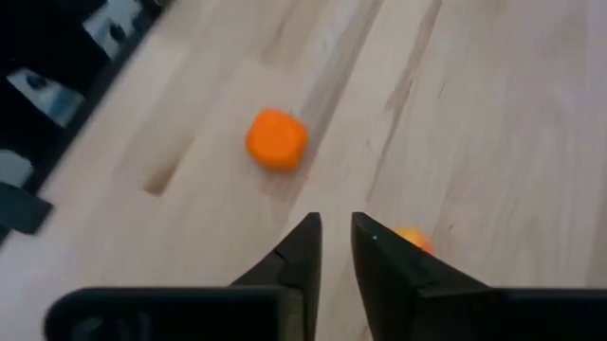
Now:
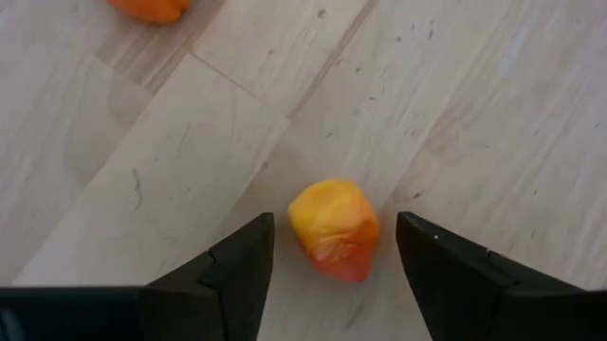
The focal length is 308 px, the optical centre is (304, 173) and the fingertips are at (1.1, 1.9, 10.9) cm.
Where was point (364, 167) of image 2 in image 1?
[414, 216]
